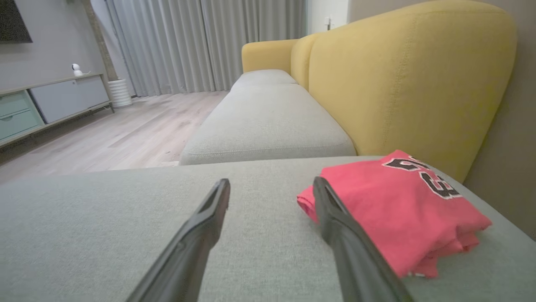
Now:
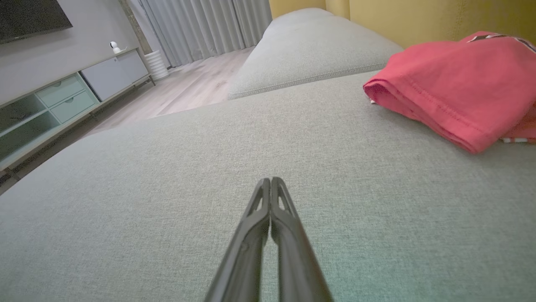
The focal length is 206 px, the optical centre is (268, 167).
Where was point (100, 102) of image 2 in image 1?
[45, 124]
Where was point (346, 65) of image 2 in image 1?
[297, 143]
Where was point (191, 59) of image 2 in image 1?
[159, 92]
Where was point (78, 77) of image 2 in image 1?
[25, 95]
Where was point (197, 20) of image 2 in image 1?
[170, 58]
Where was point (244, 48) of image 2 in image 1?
[214, 90]
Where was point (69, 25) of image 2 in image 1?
[29, 40]
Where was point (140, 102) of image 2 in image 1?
[93, 129]
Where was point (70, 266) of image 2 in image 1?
out of view
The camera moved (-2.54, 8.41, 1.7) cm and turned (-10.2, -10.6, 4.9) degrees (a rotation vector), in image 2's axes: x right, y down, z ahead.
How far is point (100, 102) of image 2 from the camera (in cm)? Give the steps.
Match in image 1: (45, 124)
Lens distortion: too large to triangulate
Estimated depth ≈ 202.5 cm
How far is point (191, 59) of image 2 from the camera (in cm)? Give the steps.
Match in image 1: (159, 92)
Lens distortion: small
With the camera's turn undone = (159, 92) rotated by (10.2, 10.6, -4.9) degrees = (190, 64)
Parallax in y = 64 - 59 = 5 px, too small to triangulate
Estimated depth ≈ 361.6 cm
